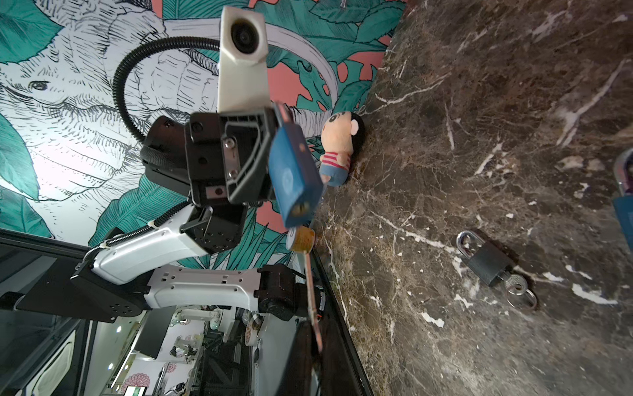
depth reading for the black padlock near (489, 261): 21.6cm
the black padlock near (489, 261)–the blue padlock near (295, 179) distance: 22.5cm
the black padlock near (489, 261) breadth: 3.1cm
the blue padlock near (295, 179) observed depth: 9.4cm
